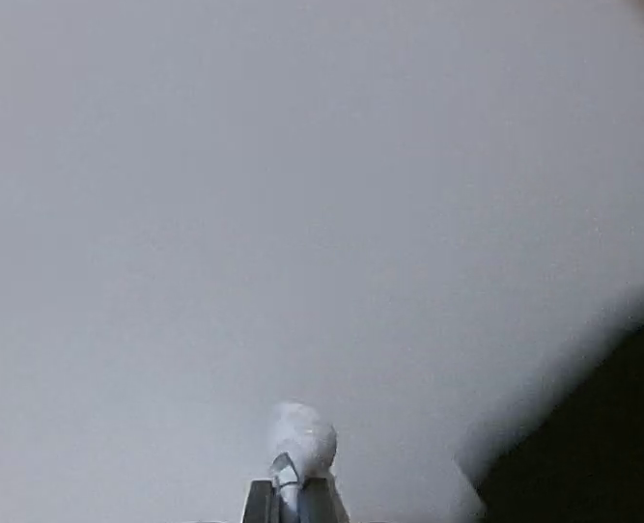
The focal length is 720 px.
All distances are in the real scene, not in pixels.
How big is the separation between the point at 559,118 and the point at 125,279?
0.752 ft

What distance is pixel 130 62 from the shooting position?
280 millimetres

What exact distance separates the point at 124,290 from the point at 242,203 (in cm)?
6.1

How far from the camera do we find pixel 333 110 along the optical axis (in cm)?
31.2

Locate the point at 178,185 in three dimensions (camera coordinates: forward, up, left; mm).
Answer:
(292, 32, 58)

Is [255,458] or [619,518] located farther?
[255,458]

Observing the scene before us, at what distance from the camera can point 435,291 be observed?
0.339 metres

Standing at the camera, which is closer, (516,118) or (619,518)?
(619,518)

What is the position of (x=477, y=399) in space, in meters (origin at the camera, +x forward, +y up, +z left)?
(0.354, -0.069, -0.079)

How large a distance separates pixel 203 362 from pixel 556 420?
0.155 metres

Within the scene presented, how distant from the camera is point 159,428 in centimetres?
29.8

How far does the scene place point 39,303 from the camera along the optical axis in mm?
275

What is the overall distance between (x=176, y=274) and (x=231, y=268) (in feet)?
0.077

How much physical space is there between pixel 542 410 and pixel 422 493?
77 millimetres

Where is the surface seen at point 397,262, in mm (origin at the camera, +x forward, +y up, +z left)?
(330, 0, -34)

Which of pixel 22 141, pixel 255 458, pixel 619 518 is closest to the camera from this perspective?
pixel 619 518

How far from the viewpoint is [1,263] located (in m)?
0.268

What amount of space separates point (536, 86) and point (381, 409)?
0.587 feet

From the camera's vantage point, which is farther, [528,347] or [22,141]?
[528,347]

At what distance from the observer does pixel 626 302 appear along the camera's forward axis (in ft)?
1.261

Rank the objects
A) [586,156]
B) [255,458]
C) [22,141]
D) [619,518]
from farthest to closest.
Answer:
[586,156] → [255,458] → [22,141] → [619,518]

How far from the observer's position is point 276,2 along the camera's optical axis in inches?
11.74

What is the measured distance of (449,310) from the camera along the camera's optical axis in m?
0.343
